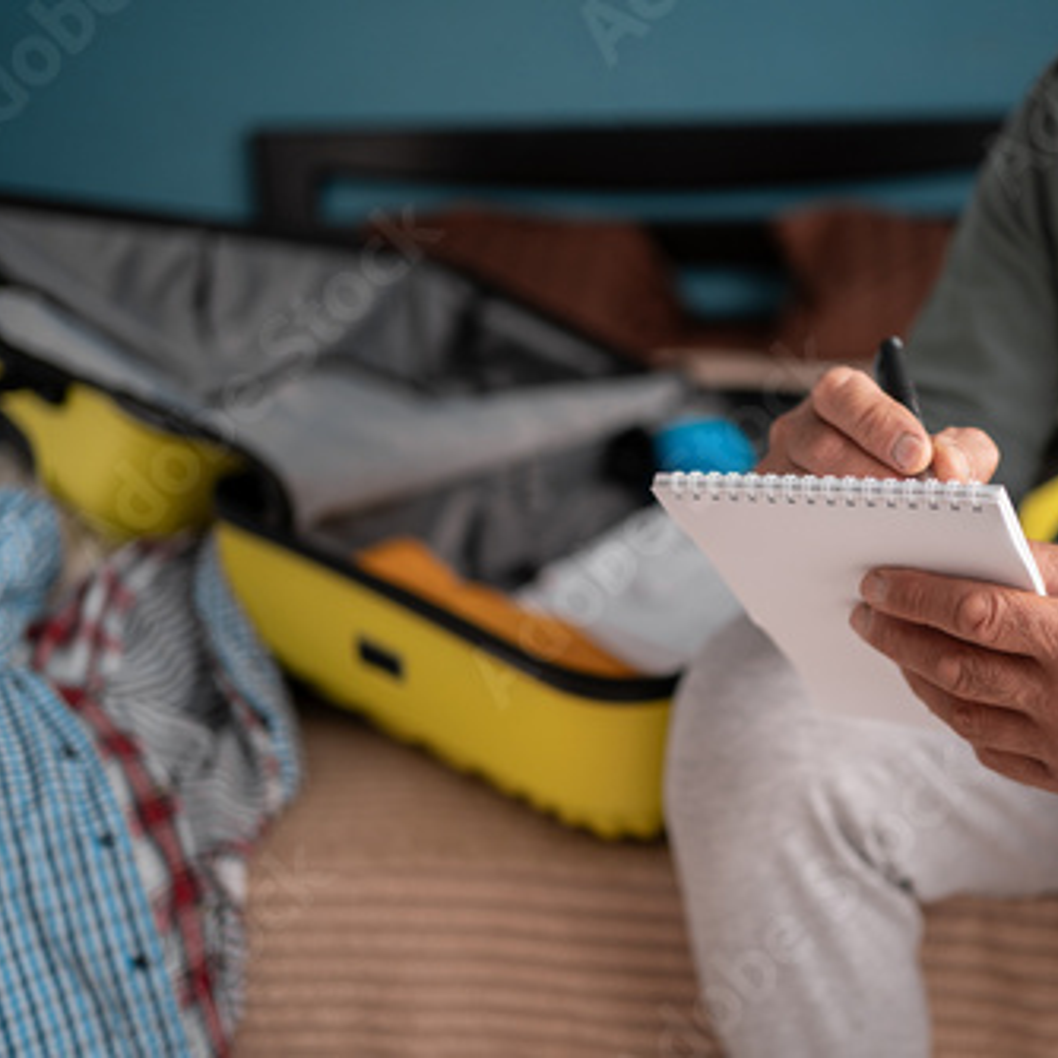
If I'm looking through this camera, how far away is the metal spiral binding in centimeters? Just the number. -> 81
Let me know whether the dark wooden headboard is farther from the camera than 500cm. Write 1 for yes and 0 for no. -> 0
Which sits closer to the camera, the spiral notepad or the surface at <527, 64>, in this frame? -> spiral notepad
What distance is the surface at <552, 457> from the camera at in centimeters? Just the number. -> 151
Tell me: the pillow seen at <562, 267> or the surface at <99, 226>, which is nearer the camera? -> surface at <99, 226>
